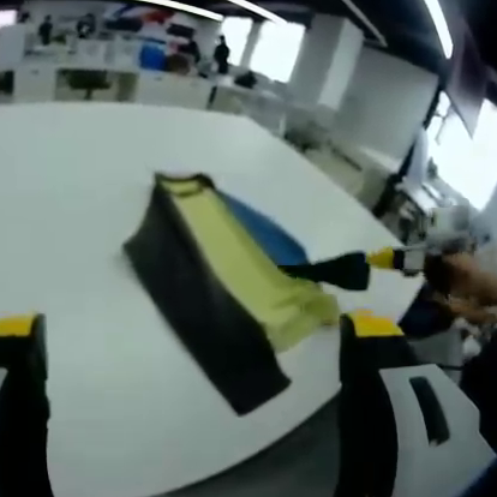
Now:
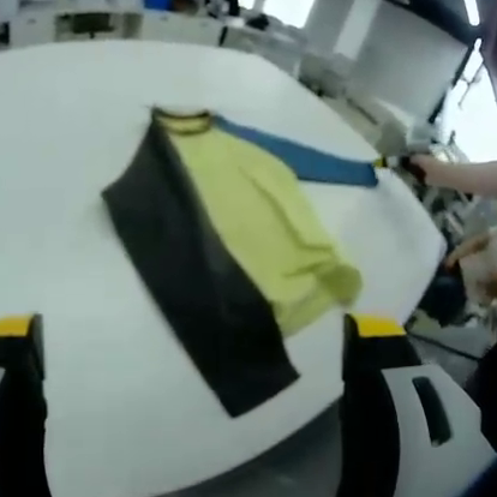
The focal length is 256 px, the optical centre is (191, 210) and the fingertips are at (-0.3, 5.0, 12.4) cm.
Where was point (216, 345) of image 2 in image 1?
[221, 356]
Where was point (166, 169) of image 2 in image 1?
[171, 225]
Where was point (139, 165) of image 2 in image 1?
[150, 222]
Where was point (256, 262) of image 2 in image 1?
[247, 294]
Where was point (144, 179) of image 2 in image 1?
[155, 234]
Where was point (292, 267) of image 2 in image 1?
[278, 298]
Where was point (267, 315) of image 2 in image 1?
[259, 334]
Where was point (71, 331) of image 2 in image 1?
[86, 348]
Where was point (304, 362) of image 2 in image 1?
[294, 372]
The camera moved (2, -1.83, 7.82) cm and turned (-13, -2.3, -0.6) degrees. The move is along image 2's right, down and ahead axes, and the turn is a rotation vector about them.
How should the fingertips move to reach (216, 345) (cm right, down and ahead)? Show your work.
Same point in image 1: (221, 356)
Lens distortion: too large to triangulate
Estimated depth ≈ 22.2 cm
Right of the camera ≈ 2.5 cm
Down from the camera ≈ 13.0 cm
From the fingertips = (right, down, depth) − fingertips = (2.5, 13.0, 22.2) − (-0.3, 5.0, 12.4) = (2.8, 8.0, 9.8) cm
If I closed now, would that point be between the fingertips? no
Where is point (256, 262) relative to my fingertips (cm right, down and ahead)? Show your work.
Same point in image 1: (247, 294)
Lens distortion: too large to triangulate
Estimated depth ≈ 29.8 cm
Right of the camera ≈ 7.9 cm
Down from the camera ≈ 6.3 cm
From the fingertips = (right, down, depth) − fingertips = (7.9, 6.3, 29.8) − (-0.3, 5.0, 12.4) = (8.2, 1.3, 17.4) cm
If I closed now, would that point be between the fingertips? no
